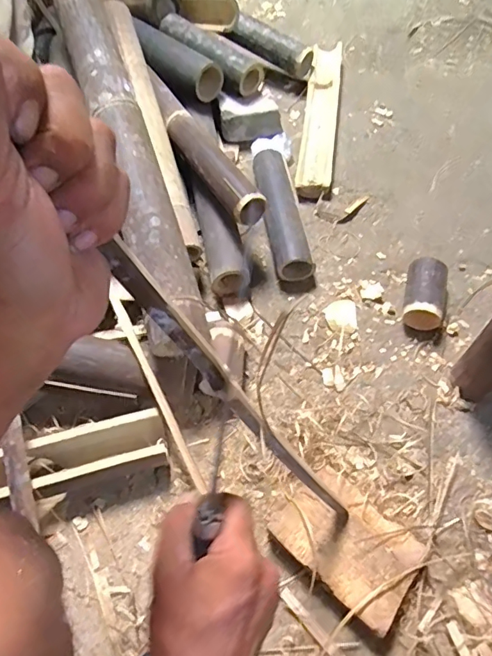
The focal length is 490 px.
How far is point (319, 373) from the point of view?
0.747m

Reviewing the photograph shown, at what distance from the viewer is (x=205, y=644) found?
279mm

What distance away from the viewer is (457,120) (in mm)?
1008

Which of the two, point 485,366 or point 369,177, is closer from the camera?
point 485,366

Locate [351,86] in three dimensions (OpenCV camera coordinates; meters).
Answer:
(0.227, -0.520, 1.054)

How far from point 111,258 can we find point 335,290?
0.618m

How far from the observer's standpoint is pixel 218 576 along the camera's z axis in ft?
0.963

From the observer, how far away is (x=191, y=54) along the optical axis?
0.918 m

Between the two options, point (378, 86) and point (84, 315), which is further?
point (378, 86)

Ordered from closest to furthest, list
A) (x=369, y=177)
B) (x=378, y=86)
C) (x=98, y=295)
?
1. (x=98, y=295)
2. (x=369, y=177)
3. (x=378, y=86)

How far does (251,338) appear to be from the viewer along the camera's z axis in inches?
30.78

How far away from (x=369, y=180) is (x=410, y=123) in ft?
0.623

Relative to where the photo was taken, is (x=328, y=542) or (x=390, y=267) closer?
(x=328, y=542)

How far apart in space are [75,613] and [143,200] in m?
0.544

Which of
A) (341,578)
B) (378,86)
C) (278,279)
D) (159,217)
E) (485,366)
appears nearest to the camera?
(341,578)

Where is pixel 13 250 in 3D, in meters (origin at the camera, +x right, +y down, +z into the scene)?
(-0.081, -0.027, 0.170)

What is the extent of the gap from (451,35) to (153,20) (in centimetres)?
69.2

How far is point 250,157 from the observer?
990 mm

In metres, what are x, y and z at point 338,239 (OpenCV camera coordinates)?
(0.165, -0.157, 0.870)

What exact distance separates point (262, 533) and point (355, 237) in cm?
51.8

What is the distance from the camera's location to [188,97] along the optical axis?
3.192ft

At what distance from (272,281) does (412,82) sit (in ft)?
2.038

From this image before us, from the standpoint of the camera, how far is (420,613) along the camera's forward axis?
57.7 centimetres
